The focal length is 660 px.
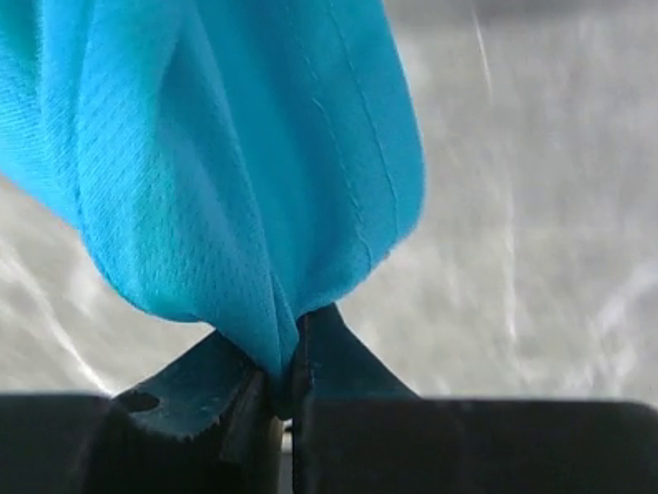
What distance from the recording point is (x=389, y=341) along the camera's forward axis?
0.298 meters

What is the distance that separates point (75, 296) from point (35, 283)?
0.018m

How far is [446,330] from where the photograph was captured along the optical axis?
291 mm

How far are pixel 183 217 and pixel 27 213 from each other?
0.191m

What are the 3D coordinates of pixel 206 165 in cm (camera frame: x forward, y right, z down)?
(10.2, -1.9, -1.3)

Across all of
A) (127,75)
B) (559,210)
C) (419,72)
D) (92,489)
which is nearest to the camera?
(92,489)

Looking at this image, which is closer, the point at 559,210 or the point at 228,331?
the point at 228,331

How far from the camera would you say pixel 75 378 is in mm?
331

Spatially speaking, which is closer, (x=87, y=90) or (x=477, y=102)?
(x=87, y=90)

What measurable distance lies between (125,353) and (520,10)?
0.232 metres

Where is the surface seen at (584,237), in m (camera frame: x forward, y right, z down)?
(0.252, 0.098, -0.004)

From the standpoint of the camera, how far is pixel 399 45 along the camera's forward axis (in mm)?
205

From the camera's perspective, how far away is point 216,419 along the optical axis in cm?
6.6

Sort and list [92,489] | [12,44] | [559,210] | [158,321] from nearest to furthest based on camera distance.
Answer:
[92,489], [12,44], [559,210], [158,321]

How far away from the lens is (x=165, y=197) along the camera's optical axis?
99 millimetres

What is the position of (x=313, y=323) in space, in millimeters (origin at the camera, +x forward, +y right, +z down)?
(109, -3, 12)

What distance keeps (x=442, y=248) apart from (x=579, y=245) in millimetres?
52

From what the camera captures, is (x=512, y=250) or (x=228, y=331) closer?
(x=228, y=331)

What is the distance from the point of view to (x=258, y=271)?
10.5 cm

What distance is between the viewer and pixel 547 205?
24.3 cm

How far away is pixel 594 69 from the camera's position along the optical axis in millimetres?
207
